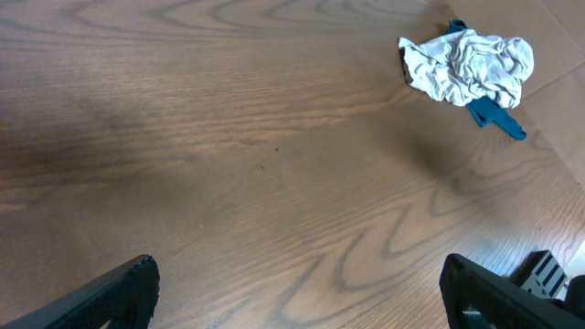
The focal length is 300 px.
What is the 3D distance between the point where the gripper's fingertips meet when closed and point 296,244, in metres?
0.305

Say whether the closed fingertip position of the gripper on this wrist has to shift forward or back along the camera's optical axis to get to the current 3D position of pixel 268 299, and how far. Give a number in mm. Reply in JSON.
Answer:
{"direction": "forward", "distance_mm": 254}

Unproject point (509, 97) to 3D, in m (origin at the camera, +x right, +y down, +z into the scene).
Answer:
(0.511, -0.162, 0.699)

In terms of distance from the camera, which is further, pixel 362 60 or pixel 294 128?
pixel 362 60

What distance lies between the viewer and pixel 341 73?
573 millimetres

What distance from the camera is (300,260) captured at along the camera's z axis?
0.385m

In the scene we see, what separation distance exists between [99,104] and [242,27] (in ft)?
0.893

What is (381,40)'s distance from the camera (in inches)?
26.82

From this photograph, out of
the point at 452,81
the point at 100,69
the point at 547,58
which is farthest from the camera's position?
the point at 547,58

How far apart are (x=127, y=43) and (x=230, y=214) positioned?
28.4 cm

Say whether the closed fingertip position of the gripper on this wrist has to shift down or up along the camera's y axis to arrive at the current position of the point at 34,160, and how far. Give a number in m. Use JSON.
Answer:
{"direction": "up", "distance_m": 0.039}

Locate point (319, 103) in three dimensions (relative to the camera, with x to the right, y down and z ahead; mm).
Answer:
(43, -107, 517)

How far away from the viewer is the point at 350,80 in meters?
0.575

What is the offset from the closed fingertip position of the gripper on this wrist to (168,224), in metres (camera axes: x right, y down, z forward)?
(-0.144, 0.034, 0.245)

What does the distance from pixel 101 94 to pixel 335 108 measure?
1.150ft

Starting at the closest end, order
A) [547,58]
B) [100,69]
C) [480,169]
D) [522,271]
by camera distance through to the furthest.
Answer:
[100,69] < [522,271] < [480,169] < [547,58]

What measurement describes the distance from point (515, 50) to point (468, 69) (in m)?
0.144

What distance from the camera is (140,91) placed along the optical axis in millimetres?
393

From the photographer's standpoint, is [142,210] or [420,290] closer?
[142,210]

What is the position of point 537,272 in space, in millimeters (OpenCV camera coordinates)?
(439, 194, 530)

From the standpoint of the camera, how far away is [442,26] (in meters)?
0.841

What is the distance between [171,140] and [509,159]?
2.402 feet

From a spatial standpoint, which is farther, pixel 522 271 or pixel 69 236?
pixel 522 271

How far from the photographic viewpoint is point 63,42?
1.242ft

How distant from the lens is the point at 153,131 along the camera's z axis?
0.377 meters

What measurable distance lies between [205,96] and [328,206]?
241 millimetres

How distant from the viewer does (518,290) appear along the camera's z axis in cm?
6.8
